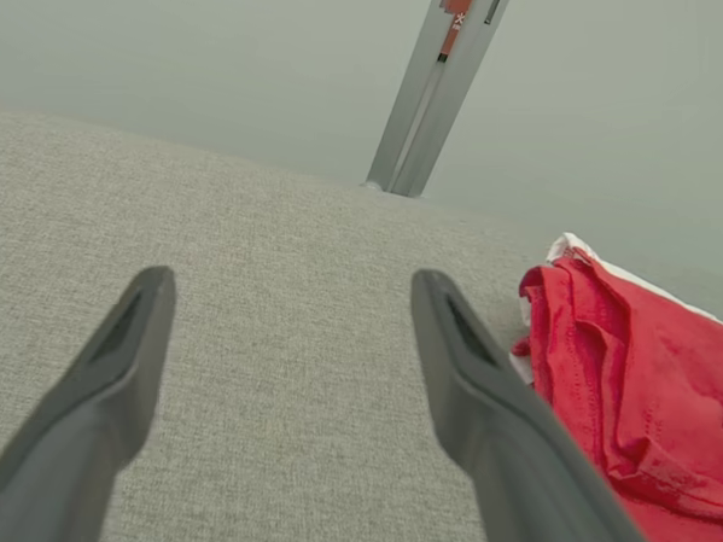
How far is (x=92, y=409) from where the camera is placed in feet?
0.233

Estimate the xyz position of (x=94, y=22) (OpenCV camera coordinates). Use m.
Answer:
(-0.305, -0.287, 0.632)

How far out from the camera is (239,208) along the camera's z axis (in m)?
0.361

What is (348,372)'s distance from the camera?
0.271 meters

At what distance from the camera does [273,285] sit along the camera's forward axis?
0.303m

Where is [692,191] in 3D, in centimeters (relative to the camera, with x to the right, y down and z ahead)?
(43.8, -10.8, 85.1)

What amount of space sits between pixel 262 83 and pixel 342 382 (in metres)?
0.528

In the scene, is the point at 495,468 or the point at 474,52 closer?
the point at 495,468

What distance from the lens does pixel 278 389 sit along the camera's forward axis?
24.8 cm

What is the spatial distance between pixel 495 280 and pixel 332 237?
10.6 cm

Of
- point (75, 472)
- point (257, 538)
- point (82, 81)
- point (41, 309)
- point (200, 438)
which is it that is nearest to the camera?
point (75, 472)

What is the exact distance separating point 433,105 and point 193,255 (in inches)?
20.18

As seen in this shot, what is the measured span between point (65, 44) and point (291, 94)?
274mm

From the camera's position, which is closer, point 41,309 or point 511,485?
point 511,485

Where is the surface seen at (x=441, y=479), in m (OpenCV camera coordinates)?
(0.030, 0.082, 0.241)

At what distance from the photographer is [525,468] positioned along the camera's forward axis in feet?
0.240

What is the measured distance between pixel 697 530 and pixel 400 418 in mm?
114

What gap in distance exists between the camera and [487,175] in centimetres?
80.3

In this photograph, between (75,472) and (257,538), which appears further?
(257,538)

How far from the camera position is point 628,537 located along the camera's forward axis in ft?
0.217

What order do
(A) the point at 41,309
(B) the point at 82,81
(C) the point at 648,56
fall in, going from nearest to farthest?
(A) the point at 41,309, (B) the point at 82,81, (C) the point at 648,56

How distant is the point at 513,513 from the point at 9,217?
0.291 metres

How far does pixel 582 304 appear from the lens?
0.287 m
